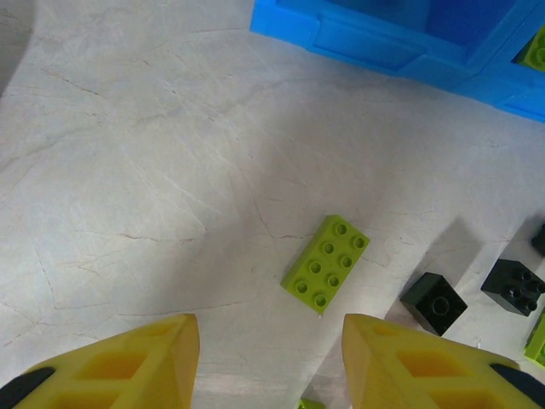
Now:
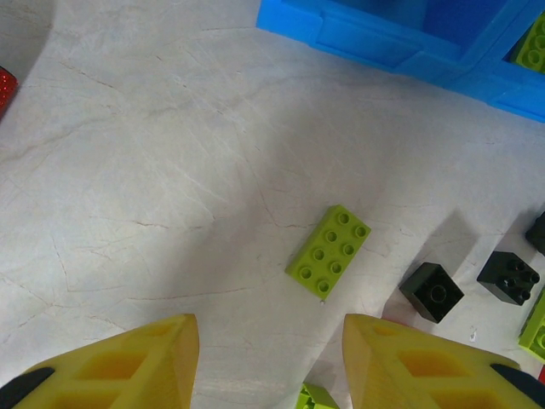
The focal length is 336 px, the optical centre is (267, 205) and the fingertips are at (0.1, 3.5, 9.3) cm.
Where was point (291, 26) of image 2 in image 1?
[286, 29]
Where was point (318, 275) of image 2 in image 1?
[315, 289]
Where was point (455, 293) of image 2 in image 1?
[458, 305]
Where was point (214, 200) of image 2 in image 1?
[205, 211]
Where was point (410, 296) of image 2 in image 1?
[411, 308]
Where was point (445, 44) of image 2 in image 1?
[450, 46]
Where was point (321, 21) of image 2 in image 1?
[318, 24]
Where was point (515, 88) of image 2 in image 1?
[524, 91]
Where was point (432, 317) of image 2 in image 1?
[434, 330]
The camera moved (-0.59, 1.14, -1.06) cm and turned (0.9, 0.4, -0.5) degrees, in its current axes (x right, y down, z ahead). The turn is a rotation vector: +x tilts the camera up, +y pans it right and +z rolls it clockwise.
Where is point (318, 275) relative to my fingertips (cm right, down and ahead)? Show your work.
Match in image 1: (315, 289)
Lens distortion: small
Corrected for the turn = (315, 289) rotated by (-0.9, -0.4, 0.5) degrees = (312, 295)
Disparity in y = 295 − 275 = 20 px
Pixels from centre = 295 − 205 = 90 px
Depth = (focal length × move down − pixels from centre × move ahead) / disparity = (336 × 1.14 − 90 × (-1.06)) / 20 = (383.04 − (-95.4)) / 20 = 478.44 / 20 = 23.9 cm
Right of the camera = (x − centre x) × depth / focal length = (318 − 267) × 23.9 / 336 = 3.6 cm
Down from the camera = (y − centre y) × depth / focal length = (275 − 205) × 23.9 / 336 = 5.0 cm
From the fingertips = (right, down, depth) − fingertips = (3.6, 5.0, 23.9) − (0.1, 3.5, 9.3) = (3.5, 1.5, 14.6) cm
Between the fingers? no
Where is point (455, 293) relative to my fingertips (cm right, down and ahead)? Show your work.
Match in image 1: (458, 305)
Lens distortion: small
Corrected for the turn = (458, 305) rotated by (-0.9, -0.4, 0.5) degrees = (455, 312)
Disparity in y = 312 − 293 = 19 px
Pixels from centre = 312 − 205 = 107 px
Depth = (focal length × move down − pixels from centre × move ahead) / disparity = (336 × 1.14 − 107 × (-1.06)) / 19 = (383.04 − (-113.42)) / 19 = 496.46 / 19 = 26.1 cm
Right of the camera ≈ 14.8 cm
Down from the camera ≈ 6.9 cm
From the fingertips = (right, down, depth) − fingertips = (14.8, 6.9, 26.1) − (0.1, 3.5, 9.3) = (14.7, 3.4, 16.8) cm
Between the fingers? no
